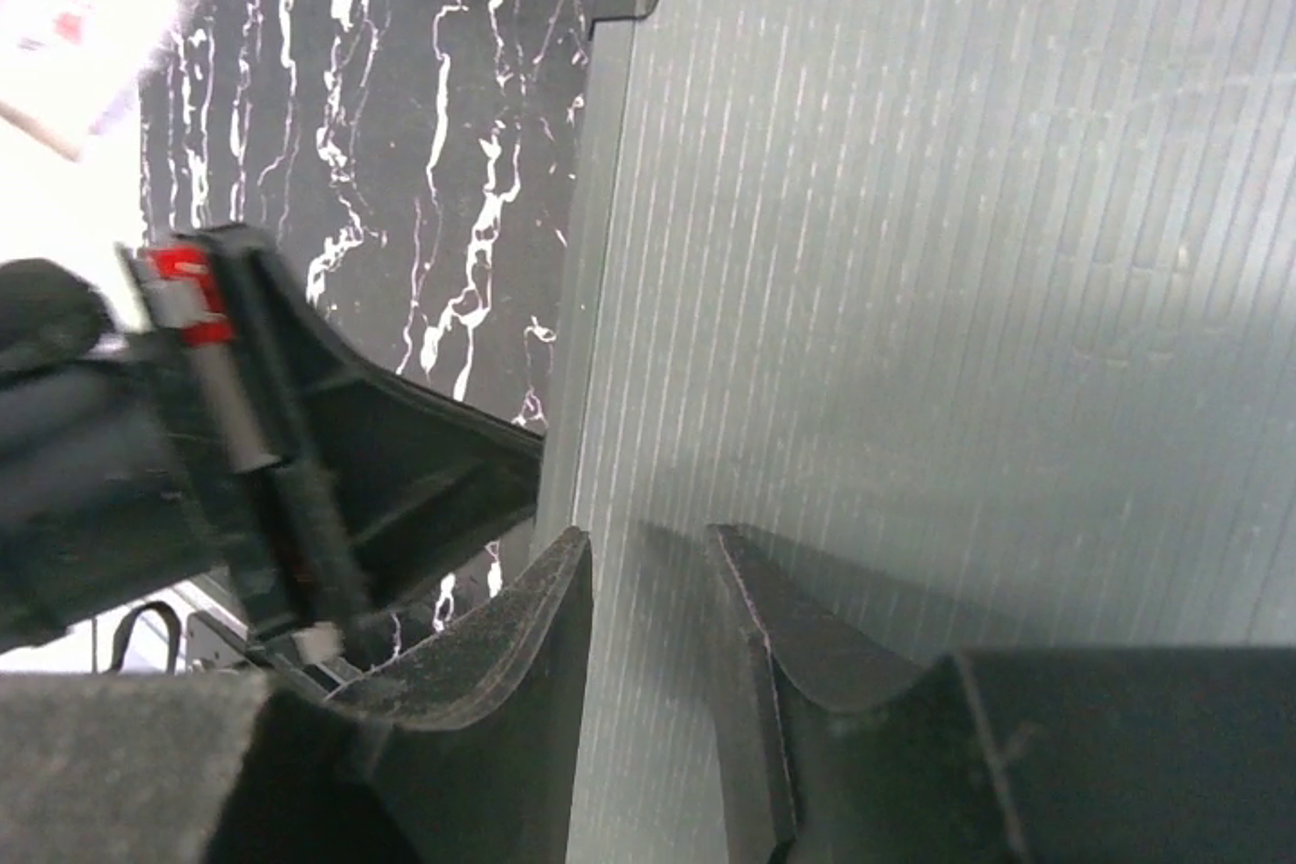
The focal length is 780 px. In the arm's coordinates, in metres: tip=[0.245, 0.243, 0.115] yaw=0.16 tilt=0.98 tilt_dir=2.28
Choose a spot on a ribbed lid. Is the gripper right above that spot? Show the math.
Ribbed lid: pixel (1010, 270)
Going straight down, the gripper lands at: (679, 530)
Error right in the image ≈ 0.061 m
Error up in the image ≈ 0.047 m
Image right, in the arm's axes = (cos(yaw), sin(yaw)) = (cos(0.16), sin(0.16)) = (0.987, 0.159)
Image up, in the arm's axes = (-sin(yaw), cos(yaw)) = (-0.159, 0.987)
Move = error right * image right + error up * image up = 0.061 * (0.987, 0.159) + 0.047 * (-0.159, 0.987) = (0.053, 0.056) m
Goal = tip + move = (0.245, 0.243) + (0.053, 0.056) = (0.298, 0.299) m
Distance to move = sqrt(0.053^2 + 0.056^2) = 0.077 m
Lined up (within 0.02 m)? 0.077 >= 0.02, so no
